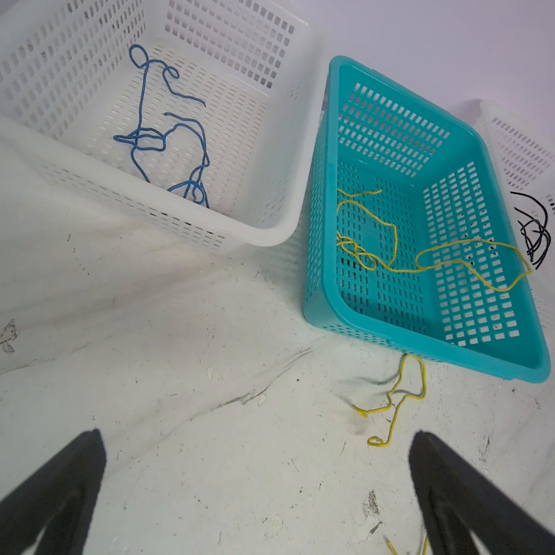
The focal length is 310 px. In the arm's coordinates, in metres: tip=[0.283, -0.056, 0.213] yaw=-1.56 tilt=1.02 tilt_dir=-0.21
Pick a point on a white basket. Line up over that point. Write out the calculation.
White basket: pixel (45, 79)
Spot straight below the gripper: (175, 459)
Error right in the image ≈ -0.157 m
Error up in the image ≈ 0.276 m
Image right, in the arm's axes = (cos(yaw), sin(yaw)) = (cos(-1.56), sin(-1.56)) = (0.011, -1.000)
Image up, in the arm's axes = (-sin(yaw), cos(yaw)) = (1.000, 0.011)
Move = error right × image right + error up × image up = -0.157 × (0.011, -1.000) + 0.276 × (1.000, 0.011) = (0.274, 0.160) m
Target = tip + move = (0.283, -0.056) + (0.274, 0.160) = (0.557, 0.104) m
Length of the move = √(0.274² + 0.160²) = 0.317 m
Lined up to begin with (within 0.02 m)? 0.317 ≥ 0.02, so no
